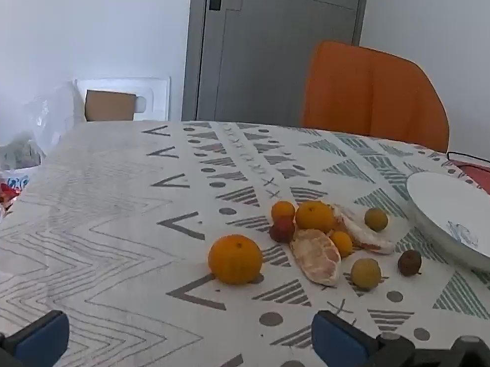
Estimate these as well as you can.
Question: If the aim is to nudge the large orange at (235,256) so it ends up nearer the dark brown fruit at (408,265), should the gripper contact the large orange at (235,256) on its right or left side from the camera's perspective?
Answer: left

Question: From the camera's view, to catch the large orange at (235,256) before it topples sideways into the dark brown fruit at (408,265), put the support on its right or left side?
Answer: right

